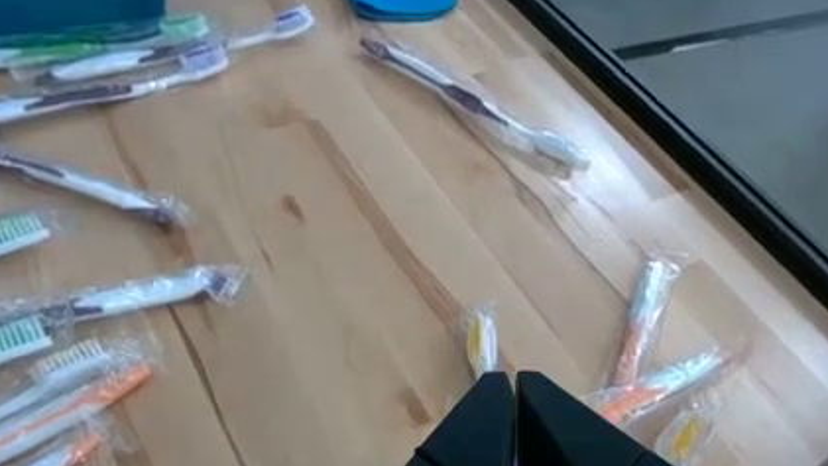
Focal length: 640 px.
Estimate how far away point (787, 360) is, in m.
0.38
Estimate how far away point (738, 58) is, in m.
2.42
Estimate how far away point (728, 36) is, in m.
2.53
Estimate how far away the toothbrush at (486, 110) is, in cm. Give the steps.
Real size ≈ 19.3 cm
Edges: (360, 40), (587, 167)
Size in pixels = √((587 − 360)² + (167 − 40)²) = 260 px
Distance from the camera = focal length × real size / size in pixels = 640 × 19.3 / 260 = 47.5 cm
